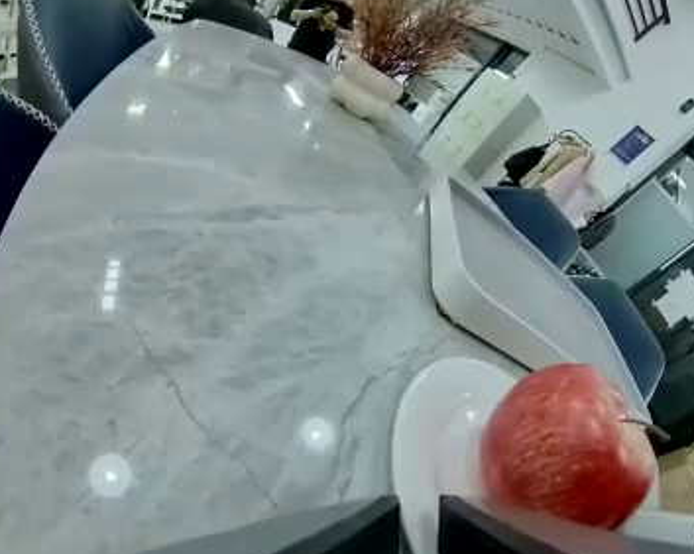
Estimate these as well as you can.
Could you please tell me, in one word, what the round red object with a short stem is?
Apple
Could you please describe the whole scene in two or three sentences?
A shiny grey marble-look table fills most of the view, with a red apple on a white plate next to a pale tray. A light-coloured vase of dry, reddish-brown twigs stands further back on the table. Dark blue chairs are around the table, and clothes are hanging in the bright room behind it.
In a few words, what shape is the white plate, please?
Round
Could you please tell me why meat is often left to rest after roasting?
Resting lets the juices settle back through the meat, so it stays moist when it is cut.
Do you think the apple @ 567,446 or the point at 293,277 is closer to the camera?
The apple @ 567,446, it seems.
